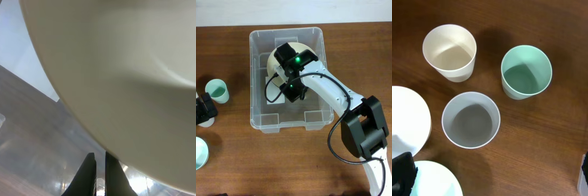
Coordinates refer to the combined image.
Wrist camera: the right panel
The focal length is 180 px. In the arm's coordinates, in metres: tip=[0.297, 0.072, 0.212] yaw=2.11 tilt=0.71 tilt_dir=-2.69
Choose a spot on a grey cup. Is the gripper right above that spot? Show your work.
Grey cup: at (471, 120)
Where the gripper would land: (491, 148)
Error right in the image ≈ -0.038 m
Error up in the image ≈ 0.050 m
Image right, in the arm's axes = (cos(yaw), sin(yaw)) = (cos(2.11), sin(2.11)) = (-0.513, 0.858)
Image up, in the arm's axes = (-sin(yaw), cos(yaw)) = (-0.858, -0.513)
Move = error right · image right + error up · image up = -0.038 · (-0.513, 0.858) + 0.050 · (-0.858, -0.513) = (-0.023, -0.058) m
Target = tip + move = (0.297, 0.072) + (-0.023, -0.058) = (0.274, 0.014) m
Distance to move = √((-0.023)² + (-0.058)²) = 0.062 m
Lined up (within 0.02 m)? 0.062 ≥ 0.02, so no
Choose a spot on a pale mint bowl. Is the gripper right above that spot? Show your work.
Pale mint bowl: at (435, 182)
Where the gripper would land: (491, 148)
Error right in the image ≈ -0.093 m
Error up in the image ≈ -0.056 m
Image right, in the arm's axes = (cos(yaw), sin(yaw)) = (cos(2.11), sin(2.11)) = (-0.513, 0.858)
Image up, in the arm's axes = (-sin(yaw), cos(yaw)) = (-0.858, -0.513)
Move = error right · image right + error up · image up = -0.093 · (-0.513, 0.858) + (-0.056) · (-0.858, -0.513) = (0.096, -0.051) m
Target = tip + move = (0.297, 0.072) + (0.096, -0.051) = (0.393, 0.021) m
Distance to move = √(0.096² + (-0.051)²) = 0.109 m
Lined up (within 0.02 m)? 0.109 ≥ 0.02, so no
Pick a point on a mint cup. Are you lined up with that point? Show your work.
Mint cup: at (526, 72)
Where the gripper would land: (491, 148)
Error right in the image ≈ 0.063 m
Error up in the image ≈ 0.141 m
Image right, in the arm's axes = (cos(yaw), sin(yaw)) = (cos(2.11), sin(2.11)) = (-0.513, 0.858)
Image up, in the arm's axes = (-sin(yaw), cos(yaw)) = (-0.858, -0.513)
Move = error right · image right + error up · image up = 0.063 · (-0.513, 0.858) + 0.141 · (-0.858, -0.513) = (-0.153, -0.018) m
Target = tip + move = (0.297, 0.072) + (-0.153, -0.018) = (0.144, 0.054) m
Distance to move = √((-0.153)² + (-0.018)²) = 0.154 m
Lined up (within 0.02 m)? 0.154 ≥ 0.02, so no
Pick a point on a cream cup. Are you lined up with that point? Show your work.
Cream cup: at (449, 52)
Where the gripper would land: (491, 148)
Error right in the image ≈ -0.081 m
Error up in the image ≈ 0.167 m
Image right, in the arm's axes = (cos(yaw), sin(yaw)) = (cos(2.11), sin(2.11)) = (-0.513, 0.858)
Image up, in the arm's axes = (-sin(yaw), cos(yaw)) = (-0.858, -0.513)
Move = error right · image right + error up · image up = -0.081 · (-0.513, 0.858) + 0.167 · (-0.858, -0.513) = (-0.102, -0.155) m
Target = tip + move = (0.297, 0.072) + (-0.102, -0.155) = (0.195, -0.083) m
Distance to move = √((-0.102)² + (-0.155)²) = 0.186 m
Lined up (within 0.02 m)? 0.186 ≥ 0.02, so no
